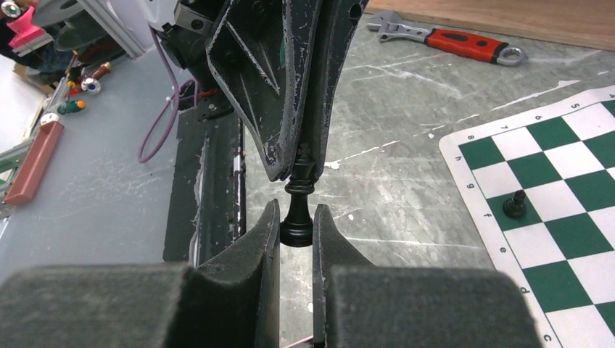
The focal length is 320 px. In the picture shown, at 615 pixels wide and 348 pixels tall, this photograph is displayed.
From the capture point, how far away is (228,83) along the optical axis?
157 mm

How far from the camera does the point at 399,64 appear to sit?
0.478 meters

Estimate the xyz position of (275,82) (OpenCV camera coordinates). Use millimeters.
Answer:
(-17, -41, 142)

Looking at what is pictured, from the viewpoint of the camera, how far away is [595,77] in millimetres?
359

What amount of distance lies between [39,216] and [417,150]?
0.673m

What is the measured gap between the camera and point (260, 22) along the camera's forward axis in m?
0.151

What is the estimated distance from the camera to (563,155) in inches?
12.67

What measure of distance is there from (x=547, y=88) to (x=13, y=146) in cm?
114.0

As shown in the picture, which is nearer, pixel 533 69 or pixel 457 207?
pixel 457 207

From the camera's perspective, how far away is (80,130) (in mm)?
703

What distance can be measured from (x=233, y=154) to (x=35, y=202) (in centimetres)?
44.5

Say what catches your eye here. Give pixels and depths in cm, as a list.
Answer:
- red-handled wrench [464,43]: 43.4 cm

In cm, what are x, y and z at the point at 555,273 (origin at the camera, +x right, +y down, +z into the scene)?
(21.0, 8.8, 27.0)

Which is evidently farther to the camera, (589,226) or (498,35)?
(498,35)

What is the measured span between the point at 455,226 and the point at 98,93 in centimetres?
86.1

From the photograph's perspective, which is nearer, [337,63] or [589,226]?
[337,63]

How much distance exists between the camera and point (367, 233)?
1.145 feet

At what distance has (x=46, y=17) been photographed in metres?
0.737
